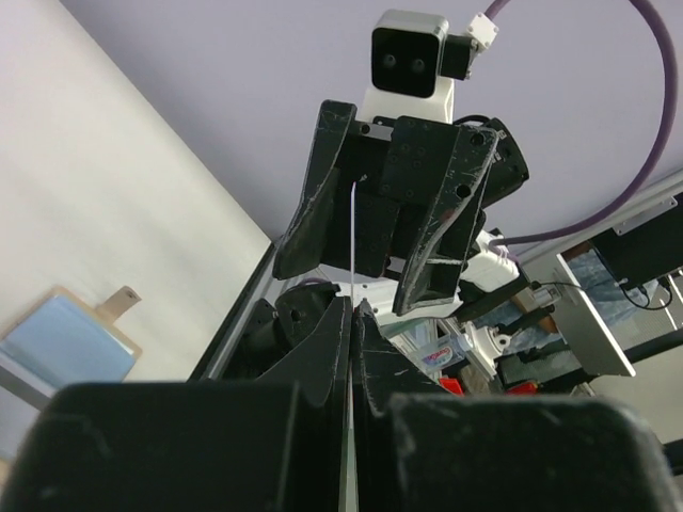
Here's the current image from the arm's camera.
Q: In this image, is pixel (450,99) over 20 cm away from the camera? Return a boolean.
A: True
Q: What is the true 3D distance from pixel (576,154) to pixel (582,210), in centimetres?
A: 10.8
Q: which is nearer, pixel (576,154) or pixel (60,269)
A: pixel (60,269)
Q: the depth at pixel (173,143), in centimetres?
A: 67.1
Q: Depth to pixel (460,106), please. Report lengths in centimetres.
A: 67.1
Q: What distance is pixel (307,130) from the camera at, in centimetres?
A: 71.9
